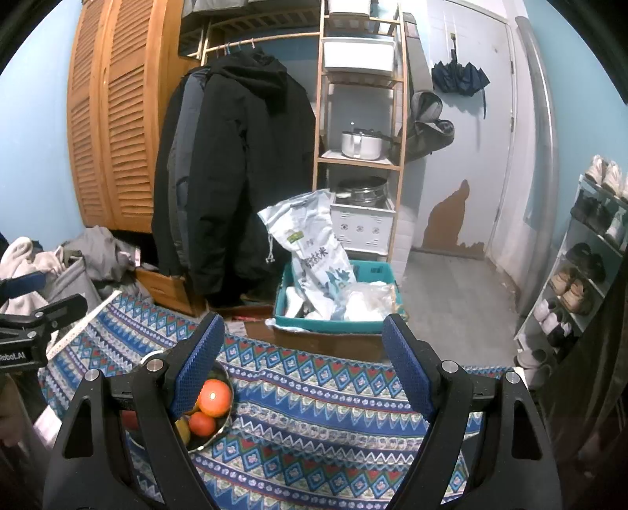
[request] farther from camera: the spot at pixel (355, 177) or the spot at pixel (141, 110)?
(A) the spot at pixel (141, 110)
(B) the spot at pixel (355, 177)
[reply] B
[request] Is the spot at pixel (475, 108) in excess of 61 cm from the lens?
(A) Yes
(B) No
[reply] A
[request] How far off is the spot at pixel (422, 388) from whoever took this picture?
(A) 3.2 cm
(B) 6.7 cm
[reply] B
